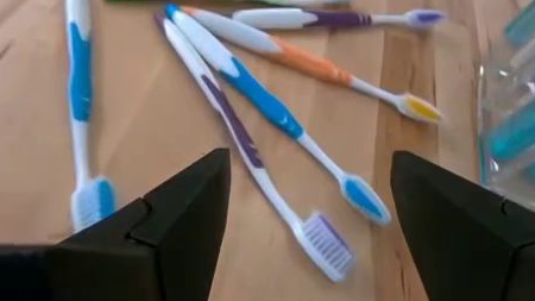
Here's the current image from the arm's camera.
<question>hey, in this photo is the blue-bristled toothbrush at (358, 193) on the left or right side of the purple-and-white toothbrush at (263, 18)? Format: JSON</question>
<answer>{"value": "right"}</answer>
<question>i'm wondering: would 20 cm forward take the fingertips past the blue-bristled toothbrush at (358, 193)? Format: JSON</question>
<answer>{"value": true}</answer>
<question>in the photo, does the purple-and-white toothbrush at (263, 18) have to go down or up to get to the blue-bristled toothbrush at (358, 193)? Format: JSON</question>
<answer>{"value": "down"}</answer>
